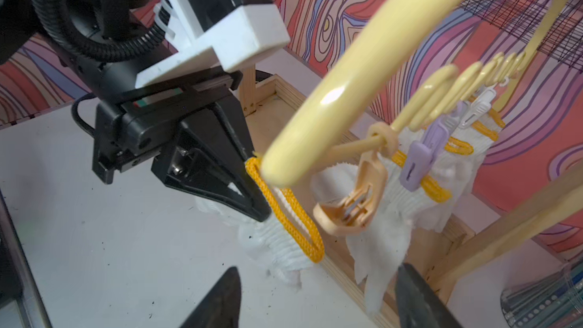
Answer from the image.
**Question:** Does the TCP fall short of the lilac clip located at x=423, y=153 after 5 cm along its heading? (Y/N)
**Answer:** Y

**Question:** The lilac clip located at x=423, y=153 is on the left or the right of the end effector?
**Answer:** Confirmed: right.

